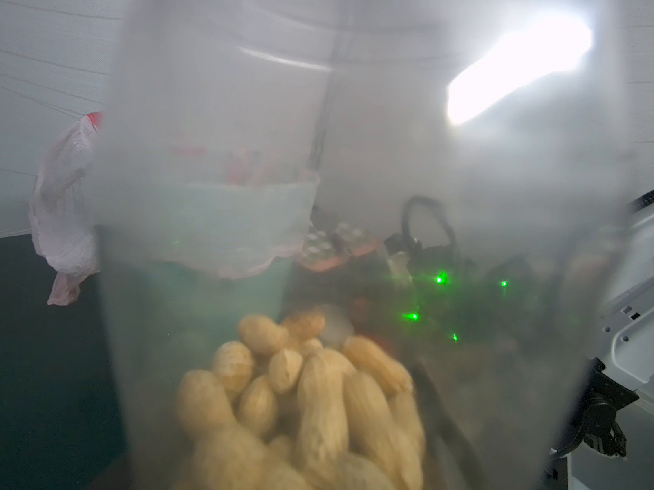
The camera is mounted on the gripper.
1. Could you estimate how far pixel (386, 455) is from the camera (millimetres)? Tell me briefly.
In camera coordinates, pixel (386, 455) has a depth of 64 millimetres.
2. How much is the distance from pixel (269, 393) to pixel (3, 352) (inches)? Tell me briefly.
The vector from pixel (269, 393) to pixel (3, 352) has a length of 16.9 inches.
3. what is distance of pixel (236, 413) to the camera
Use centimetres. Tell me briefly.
The distance between the lens and pixel (236, 413) is 7.5 centimetres.
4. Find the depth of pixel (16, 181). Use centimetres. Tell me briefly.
Measured from the camera, pixel (16, 181) is 41.7 centimetres away.
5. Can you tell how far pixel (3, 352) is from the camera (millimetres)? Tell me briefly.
Seen from the camera, pixel (3, 352) lies at a depth of 298 millimetres.
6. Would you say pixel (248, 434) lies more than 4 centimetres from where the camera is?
yep
